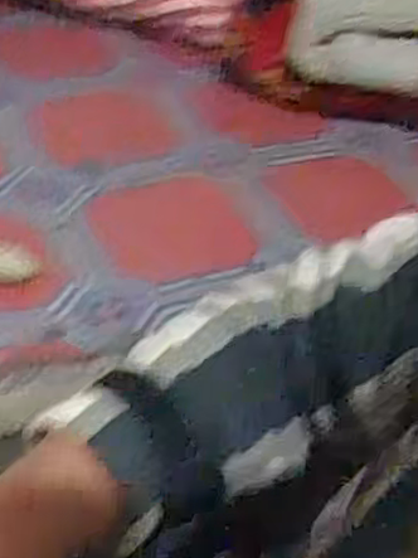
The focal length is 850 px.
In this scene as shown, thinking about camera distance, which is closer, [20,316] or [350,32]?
[20,316]

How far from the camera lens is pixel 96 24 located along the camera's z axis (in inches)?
38.77

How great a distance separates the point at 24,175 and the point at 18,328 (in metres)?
0.19

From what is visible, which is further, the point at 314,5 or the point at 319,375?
the point at 314,5

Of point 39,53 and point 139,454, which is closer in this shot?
point 139,454

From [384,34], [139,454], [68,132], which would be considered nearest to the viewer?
[139,454]

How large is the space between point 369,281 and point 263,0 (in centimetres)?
65.8

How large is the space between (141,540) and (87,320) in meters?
0.26

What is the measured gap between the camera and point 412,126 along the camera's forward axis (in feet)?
2.81

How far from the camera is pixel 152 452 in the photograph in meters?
0.36

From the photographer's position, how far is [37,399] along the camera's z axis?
1.753 feet

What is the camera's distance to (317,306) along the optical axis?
37.1cm

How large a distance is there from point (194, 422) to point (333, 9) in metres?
0.56

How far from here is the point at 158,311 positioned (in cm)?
61.1

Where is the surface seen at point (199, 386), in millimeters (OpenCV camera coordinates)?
(-4, 47, 368)

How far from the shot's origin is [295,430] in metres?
0.39

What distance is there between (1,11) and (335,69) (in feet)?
1.25

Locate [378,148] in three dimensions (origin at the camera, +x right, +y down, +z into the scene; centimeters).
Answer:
(16.4, -12.5, 85.1)

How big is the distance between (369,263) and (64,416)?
145 mm

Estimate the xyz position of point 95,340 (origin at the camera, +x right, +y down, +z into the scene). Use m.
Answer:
(-0.079, 0.043, 0.579)

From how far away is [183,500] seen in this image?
37.0 centimetres

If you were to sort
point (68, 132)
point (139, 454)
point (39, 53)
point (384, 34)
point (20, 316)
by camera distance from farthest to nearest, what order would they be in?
1. point (39, 53)
2. point (68, 132)
3. point (384, 34)
4. point (20, 316)
5. point (139, 454)

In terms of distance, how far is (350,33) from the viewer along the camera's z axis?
2.650 ft
